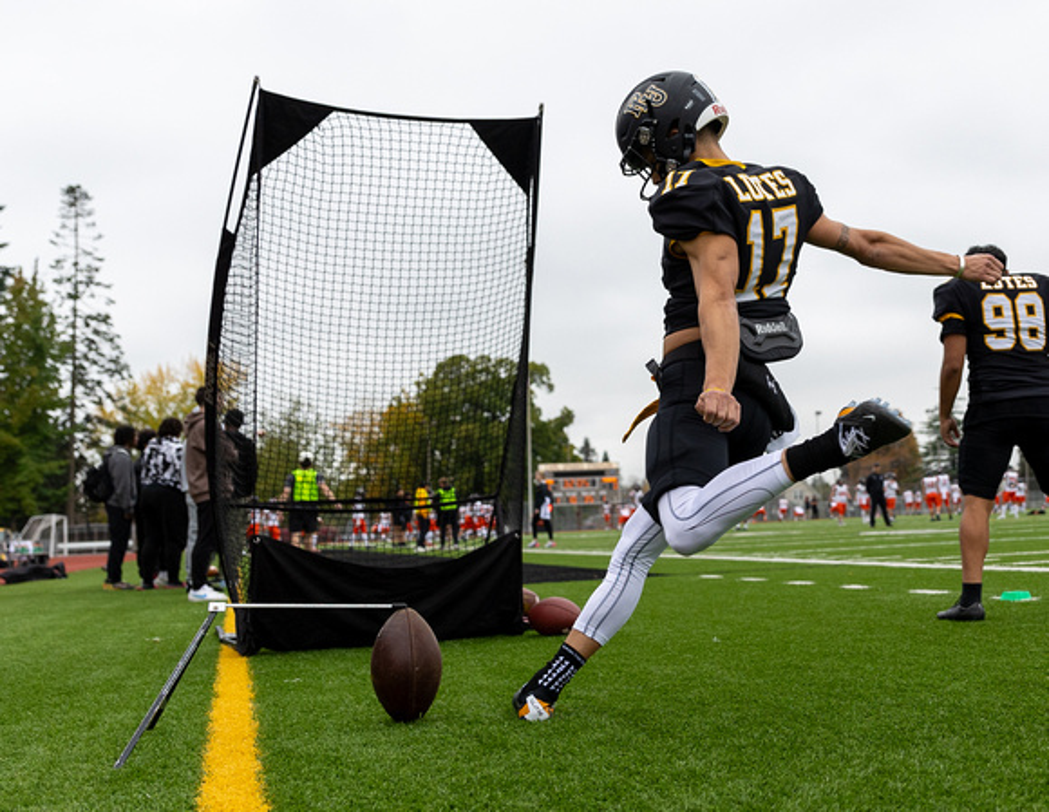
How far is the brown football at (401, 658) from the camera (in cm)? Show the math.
Edges: (406, 607), (406, 722)
Real size ≈ 40.3 cm
Apparent size = 722 - 607 = 115 px
Focal length ≈ 920 px
Distance from the camera = focal length × real size / apparent size = 920 × 40.3 / 115 = 322.4 cm
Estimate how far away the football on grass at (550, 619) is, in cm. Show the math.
Edges: (527, 614), (580, 613)
Real size ≈ 30.7 cm
Apparent size = √((580 - 527)² + (614 - 613)²) = 53 px
Distance from the camera = focal length × real size / apparent size = 920 × 30.7 / 53 = 532.9 cm
